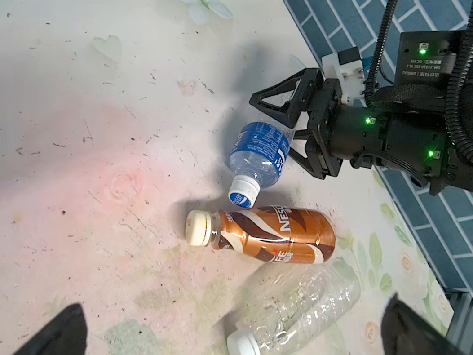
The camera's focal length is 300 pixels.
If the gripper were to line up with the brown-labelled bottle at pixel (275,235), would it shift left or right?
Right for the brown-labelled bottle at pixel (275,235).
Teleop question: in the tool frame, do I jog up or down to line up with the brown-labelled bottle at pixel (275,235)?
Move the gripper down.
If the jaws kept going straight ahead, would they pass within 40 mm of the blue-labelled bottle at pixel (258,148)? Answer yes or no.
no
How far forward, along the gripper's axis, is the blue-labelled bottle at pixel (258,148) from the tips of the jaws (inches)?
Still 9.3 in.
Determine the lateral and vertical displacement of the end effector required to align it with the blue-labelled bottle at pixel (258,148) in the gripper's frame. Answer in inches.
The gripper should go 1.3 in to the right and 2.9 in down.
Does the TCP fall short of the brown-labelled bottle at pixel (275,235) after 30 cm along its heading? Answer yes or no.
no
